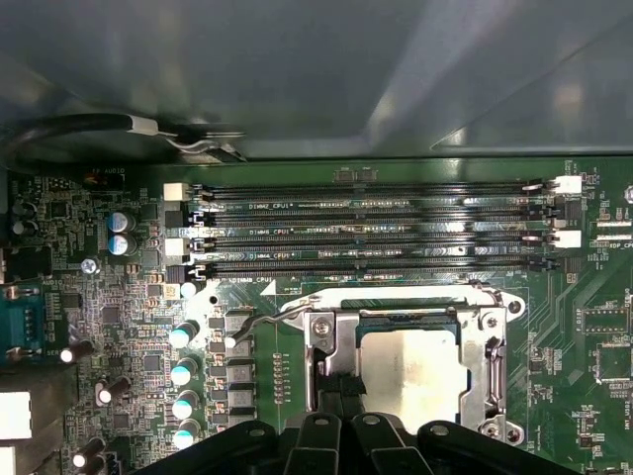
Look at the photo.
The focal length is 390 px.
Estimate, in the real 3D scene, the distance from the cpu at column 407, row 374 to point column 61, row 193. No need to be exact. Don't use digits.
Sixteen centimetres
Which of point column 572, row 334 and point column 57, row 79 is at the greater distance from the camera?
Point column 572, row 334
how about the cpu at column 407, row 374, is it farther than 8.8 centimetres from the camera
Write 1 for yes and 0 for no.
1
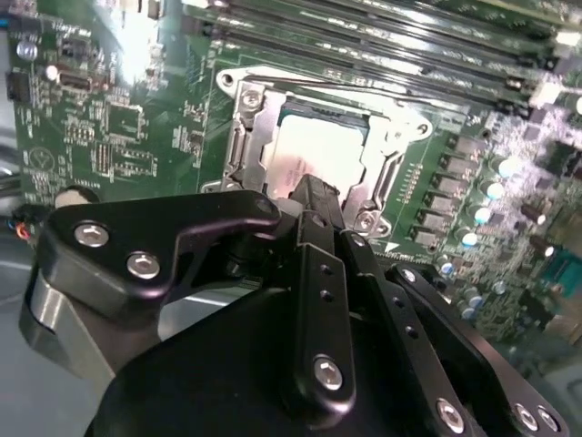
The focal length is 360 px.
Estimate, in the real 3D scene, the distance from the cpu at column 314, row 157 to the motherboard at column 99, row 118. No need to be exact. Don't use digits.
Ten centimetres
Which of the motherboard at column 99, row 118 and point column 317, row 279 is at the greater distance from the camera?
The motherboard at column 99, row 118
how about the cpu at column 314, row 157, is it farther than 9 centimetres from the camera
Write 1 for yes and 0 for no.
1
